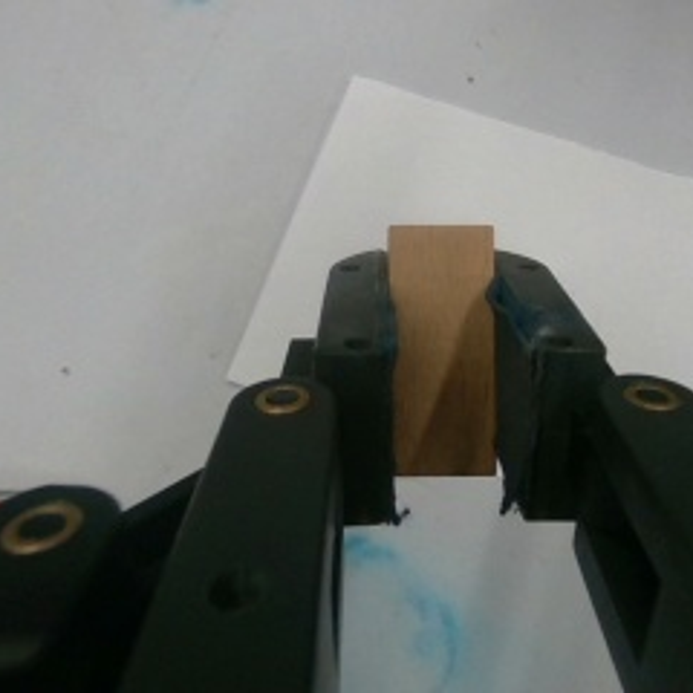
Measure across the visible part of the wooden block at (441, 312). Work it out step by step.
Real size ≈ 3.9 cm
Edge pixels: (440, 225), (444, 474)
Apparent size = √((444 − 440)² + (474 − 225)²) = 249 px
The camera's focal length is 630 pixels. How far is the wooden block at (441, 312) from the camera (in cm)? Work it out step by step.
Depth = focal length × real size / apparent size = 630 × 3.9 / 249 = 9.9 cm
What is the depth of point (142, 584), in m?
0.066
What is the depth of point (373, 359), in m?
0.079
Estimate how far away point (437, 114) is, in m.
0.197
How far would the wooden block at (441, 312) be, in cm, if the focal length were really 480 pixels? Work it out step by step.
Depth = focal length × real size / apparent size = 480 × 3.9 / 249 = 7.5 cm
